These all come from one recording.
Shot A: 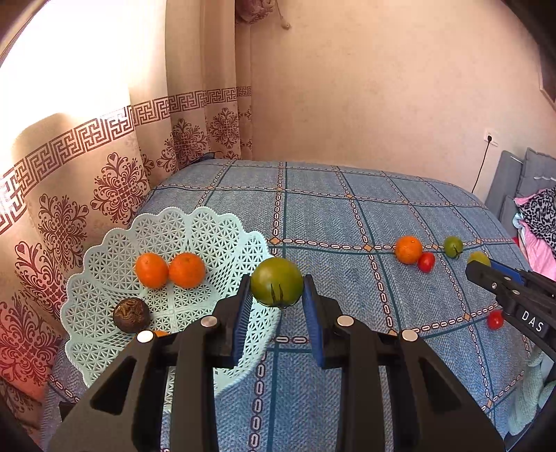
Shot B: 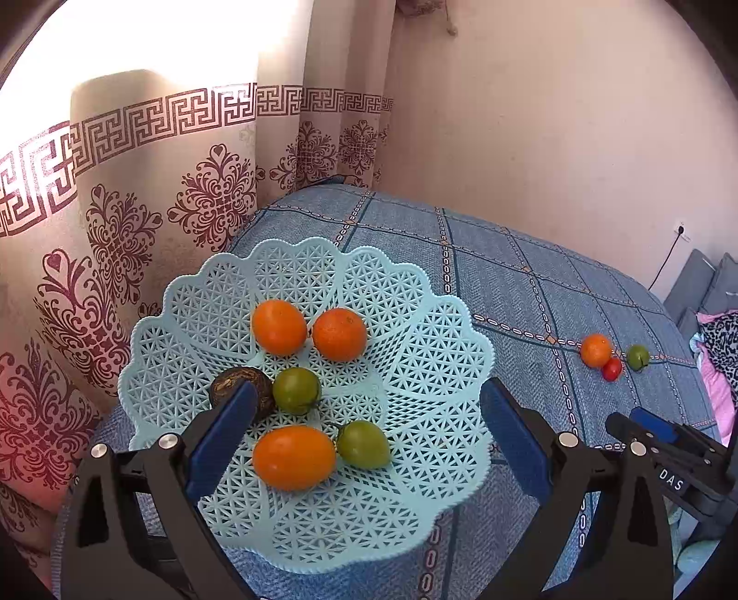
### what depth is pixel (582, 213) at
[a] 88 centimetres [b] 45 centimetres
[a] 88 centimetres

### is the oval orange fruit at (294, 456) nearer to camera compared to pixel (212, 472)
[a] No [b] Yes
[a] No

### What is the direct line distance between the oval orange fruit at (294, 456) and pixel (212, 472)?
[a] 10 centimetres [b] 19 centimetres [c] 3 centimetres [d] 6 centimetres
[d] 6 centimetres

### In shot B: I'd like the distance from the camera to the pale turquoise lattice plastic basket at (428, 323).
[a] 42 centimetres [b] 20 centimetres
[b] 20 centimetres

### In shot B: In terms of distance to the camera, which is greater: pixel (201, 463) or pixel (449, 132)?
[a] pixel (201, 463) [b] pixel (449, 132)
[b] pixel (449, 132)

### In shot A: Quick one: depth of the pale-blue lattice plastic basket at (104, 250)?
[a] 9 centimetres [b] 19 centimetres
[b] 19 centimetres

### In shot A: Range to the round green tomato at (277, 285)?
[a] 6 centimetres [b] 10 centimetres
[b] 10 centimetres

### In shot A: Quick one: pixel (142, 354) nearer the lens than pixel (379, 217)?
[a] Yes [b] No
[a] Yes

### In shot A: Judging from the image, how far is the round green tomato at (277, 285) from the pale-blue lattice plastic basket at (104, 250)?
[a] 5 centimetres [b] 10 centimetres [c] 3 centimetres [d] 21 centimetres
[d] 21 centimetres

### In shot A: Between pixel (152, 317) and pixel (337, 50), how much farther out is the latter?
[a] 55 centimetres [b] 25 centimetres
[a] 55 centimetres

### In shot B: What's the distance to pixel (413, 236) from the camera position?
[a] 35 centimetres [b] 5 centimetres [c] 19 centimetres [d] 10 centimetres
[a] 35 centimetres

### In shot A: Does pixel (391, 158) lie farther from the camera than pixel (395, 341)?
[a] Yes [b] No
[a] Yes

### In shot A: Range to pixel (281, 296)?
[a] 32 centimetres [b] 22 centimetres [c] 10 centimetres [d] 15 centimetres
[c] 10 centimetres

